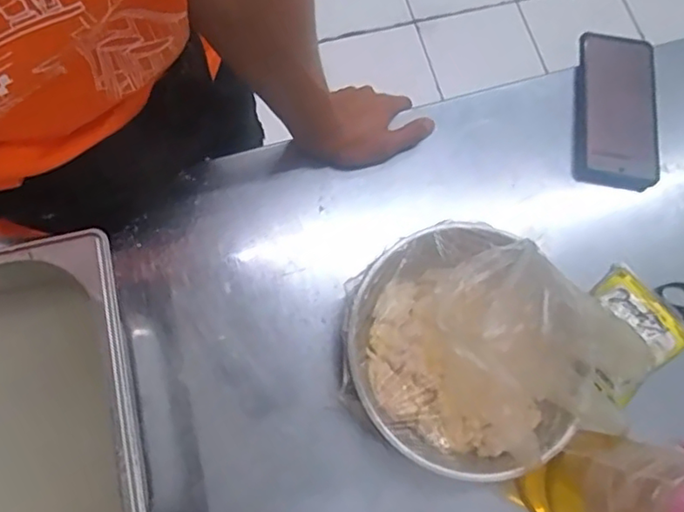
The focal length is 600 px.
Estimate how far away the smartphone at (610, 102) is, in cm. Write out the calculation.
Edge pixels: (616, 36), (615, 187)
Actual span across the view ≈ 16.0 cm
Span in the image = sqrt((616 - 615)^2 + (187 - 36)^2) = 151 px
Distance = focal length * actual span / span in the image = 600 * 16.0 / 151 = 63.6 cm
